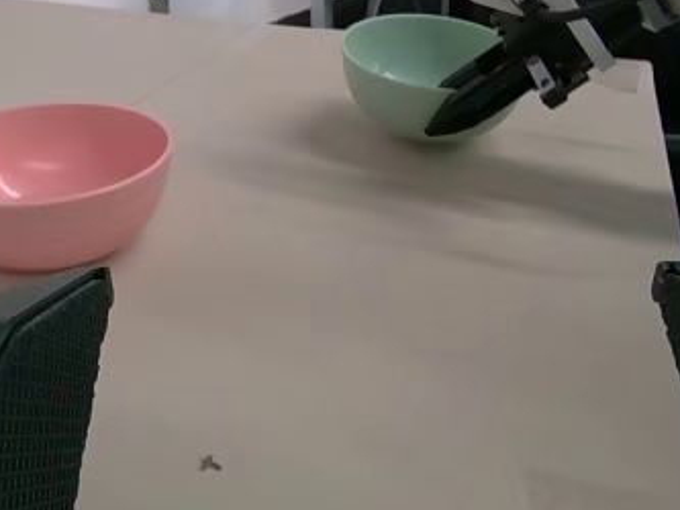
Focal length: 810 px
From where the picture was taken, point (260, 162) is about 521mm away.
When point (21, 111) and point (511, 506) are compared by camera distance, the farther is point (21, 111).
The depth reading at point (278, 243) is 434mm.
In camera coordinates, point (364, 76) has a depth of 510mm.
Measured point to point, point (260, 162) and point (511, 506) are 298mm apart.
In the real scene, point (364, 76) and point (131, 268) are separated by 199mm, point to point.
